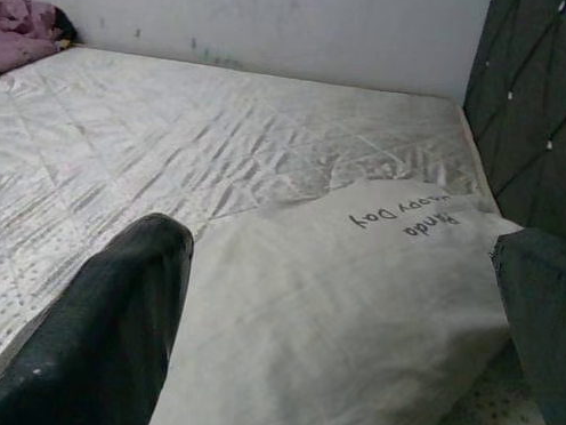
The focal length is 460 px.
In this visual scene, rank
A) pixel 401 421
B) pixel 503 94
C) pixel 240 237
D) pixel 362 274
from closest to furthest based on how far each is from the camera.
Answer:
pixel 401 421 → pixel 362 274 → pixel 240 237 → pixel 503 94

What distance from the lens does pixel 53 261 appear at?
67.6 cm

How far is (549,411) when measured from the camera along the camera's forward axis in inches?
3.14

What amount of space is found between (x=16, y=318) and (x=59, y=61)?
42.08 inches

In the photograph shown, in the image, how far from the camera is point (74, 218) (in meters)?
0.763

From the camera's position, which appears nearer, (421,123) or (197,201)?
(197,201)

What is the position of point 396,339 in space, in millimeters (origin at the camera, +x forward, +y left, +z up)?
(396, -98, -110)

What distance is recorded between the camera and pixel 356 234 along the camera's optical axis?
48.7 cm

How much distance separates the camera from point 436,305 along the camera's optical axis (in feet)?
1.424

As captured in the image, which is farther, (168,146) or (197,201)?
(168,146)

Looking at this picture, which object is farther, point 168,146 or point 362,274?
point 168,146

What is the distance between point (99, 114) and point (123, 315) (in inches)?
45.12

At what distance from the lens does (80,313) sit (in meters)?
0.064

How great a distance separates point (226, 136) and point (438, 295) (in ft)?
2.373

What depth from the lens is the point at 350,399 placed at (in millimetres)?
353

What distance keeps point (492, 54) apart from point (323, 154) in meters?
0.490

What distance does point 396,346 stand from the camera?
39.3cm

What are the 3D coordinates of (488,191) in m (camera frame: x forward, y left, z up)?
(0.914, -0.414, 0.042)

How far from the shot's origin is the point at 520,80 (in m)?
0.851

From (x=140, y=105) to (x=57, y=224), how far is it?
0.512m

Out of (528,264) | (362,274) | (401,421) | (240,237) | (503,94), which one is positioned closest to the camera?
(528,264)

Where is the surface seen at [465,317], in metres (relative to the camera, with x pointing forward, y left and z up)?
(0.442, -0.177, -0.102)

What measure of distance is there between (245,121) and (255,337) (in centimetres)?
83.1
